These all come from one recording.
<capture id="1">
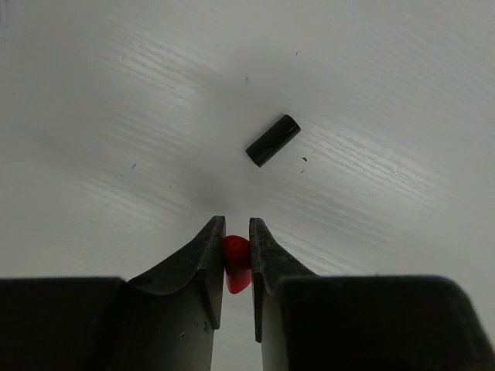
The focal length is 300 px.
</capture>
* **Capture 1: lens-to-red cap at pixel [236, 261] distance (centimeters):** 13
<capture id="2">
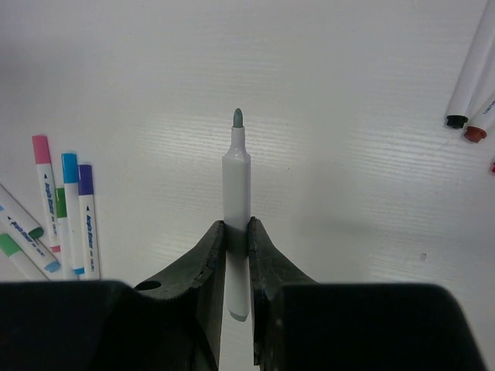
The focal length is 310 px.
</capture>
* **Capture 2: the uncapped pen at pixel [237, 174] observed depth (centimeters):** 13
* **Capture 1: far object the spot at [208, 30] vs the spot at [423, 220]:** spot at [423, 220]
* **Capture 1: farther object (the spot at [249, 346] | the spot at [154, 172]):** spot at [249, 346]
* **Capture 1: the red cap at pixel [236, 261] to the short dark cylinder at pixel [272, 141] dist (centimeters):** 7
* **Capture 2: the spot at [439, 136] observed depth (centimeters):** 21
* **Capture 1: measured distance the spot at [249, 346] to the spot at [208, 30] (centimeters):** 19
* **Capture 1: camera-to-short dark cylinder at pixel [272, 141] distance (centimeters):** 16
